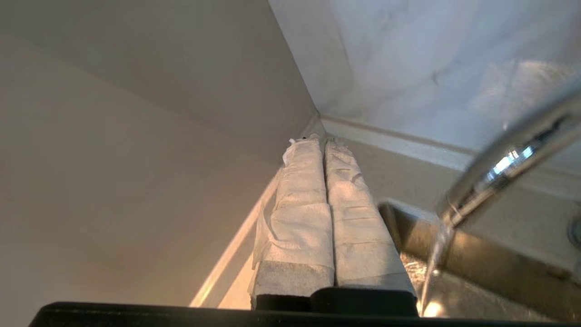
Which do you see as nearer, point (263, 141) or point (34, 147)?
point (34, 147)

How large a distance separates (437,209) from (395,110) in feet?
0.52

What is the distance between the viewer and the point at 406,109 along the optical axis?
0.42 meters

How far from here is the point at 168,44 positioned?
11.99 inches

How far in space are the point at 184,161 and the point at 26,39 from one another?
0.606 feet

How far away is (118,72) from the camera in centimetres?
27.9

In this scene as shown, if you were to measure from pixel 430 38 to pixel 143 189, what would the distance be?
1.193ft

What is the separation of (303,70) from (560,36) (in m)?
0.31

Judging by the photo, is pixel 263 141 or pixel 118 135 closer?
pixel 118 135

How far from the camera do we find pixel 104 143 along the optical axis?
0.29 meters

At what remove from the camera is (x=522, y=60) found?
27.4 cm

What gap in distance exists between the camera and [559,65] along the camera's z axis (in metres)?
0.26

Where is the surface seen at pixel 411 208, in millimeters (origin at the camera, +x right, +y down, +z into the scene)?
(184, 68, 448)

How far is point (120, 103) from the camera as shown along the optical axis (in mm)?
290

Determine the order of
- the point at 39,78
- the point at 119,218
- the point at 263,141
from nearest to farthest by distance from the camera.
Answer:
1. the point at 39,78
2. the point at 119,218
3. the point at 263,141

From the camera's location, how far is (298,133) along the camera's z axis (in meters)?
0.52

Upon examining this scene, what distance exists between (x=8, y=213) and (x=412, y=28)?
43.0 centimetres

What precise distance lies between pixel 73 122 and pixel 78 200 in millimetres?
81

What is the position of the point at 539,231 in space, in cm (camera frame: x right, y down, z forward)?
(31.9, 8.6, 37.0)

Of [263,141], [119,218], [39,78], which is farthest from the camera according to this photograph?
[263,141]

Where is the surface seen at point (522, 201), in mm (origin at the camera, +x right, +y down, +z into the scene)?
(316, 50, 395)

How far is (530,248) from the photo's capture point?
14.32 inches

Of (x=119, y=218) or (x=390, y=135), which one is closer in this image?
(x=119, y=218)
